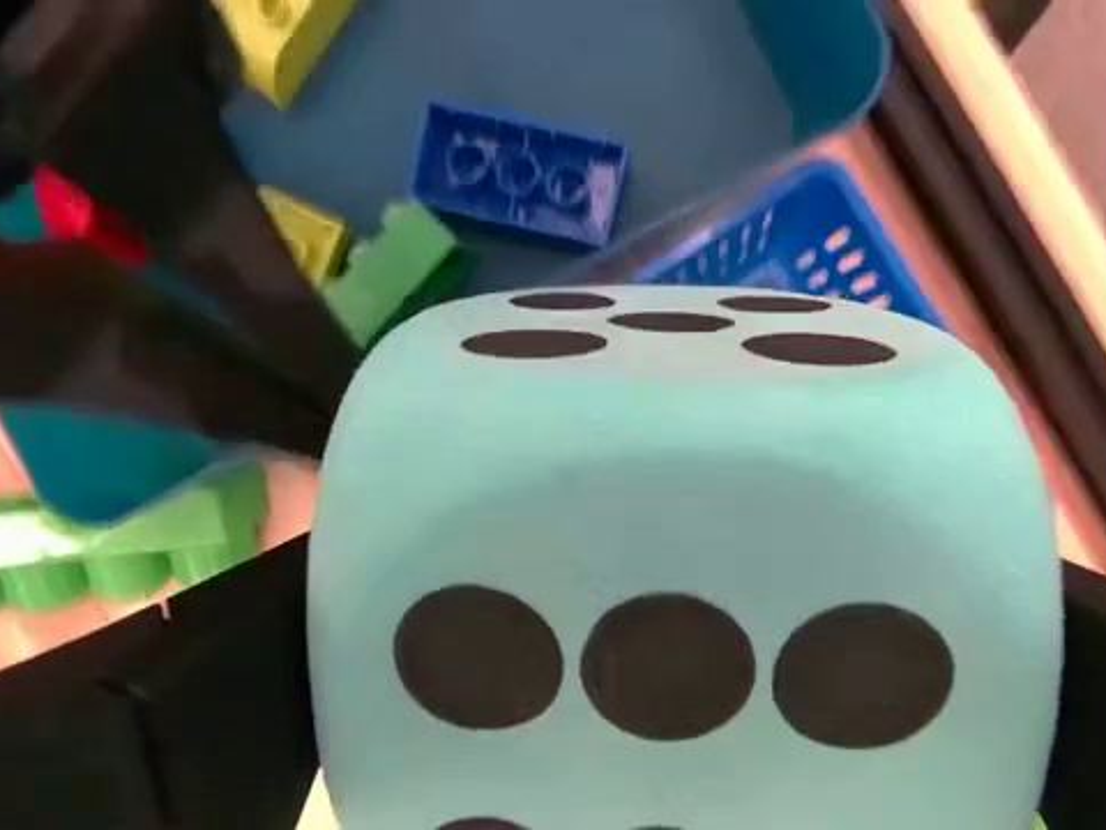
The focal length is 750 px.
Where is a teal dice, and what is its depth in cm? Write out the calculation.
Position in the image: (683, 602)
Endpoints: (309, 557), (1058, 557)
Apparent size = 1058 - 309 = 749 px
True size ~ 7.3 cm
Distance = focal length * true size / apparent size = 750 * 7.3 / 749 = 7.3 cm
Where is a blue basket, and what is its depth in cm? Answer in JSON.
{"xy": [805, 245], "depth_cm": 22.6}
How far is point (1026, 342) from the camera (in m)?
0.226
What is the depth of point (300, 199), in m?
0.257
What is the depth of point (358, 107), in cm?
25.3
